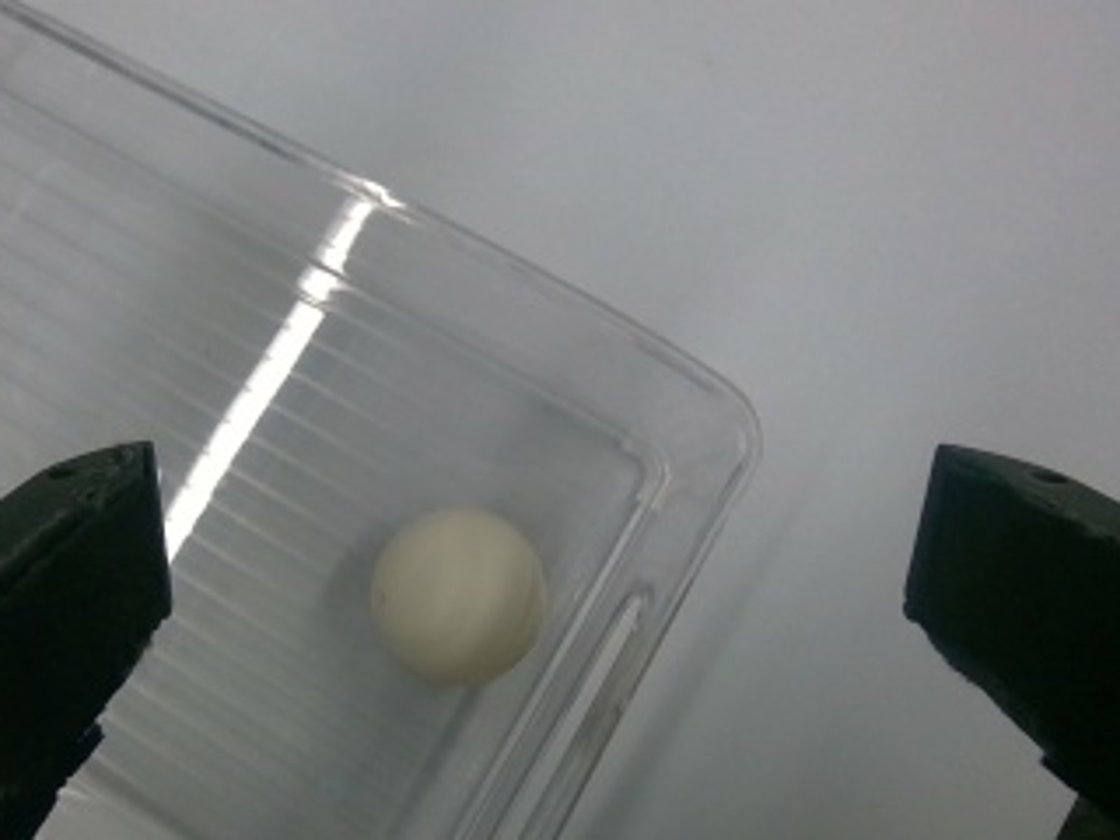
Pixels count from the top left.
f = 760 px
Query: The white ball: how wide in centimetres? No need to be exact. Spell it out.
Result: five centimetres
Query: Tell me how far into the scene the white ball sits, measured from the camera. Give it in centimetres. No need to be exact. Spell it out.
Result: twenty centimetres
